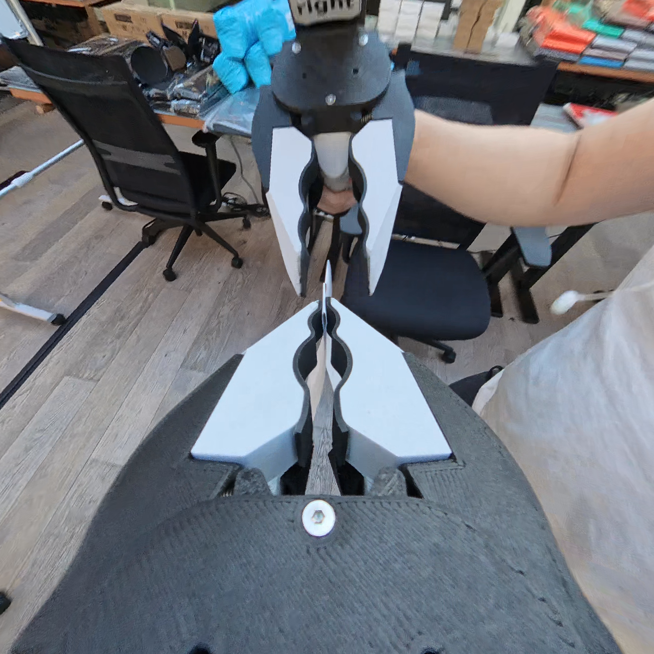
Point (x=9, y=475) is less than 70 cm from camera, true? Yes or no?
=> no
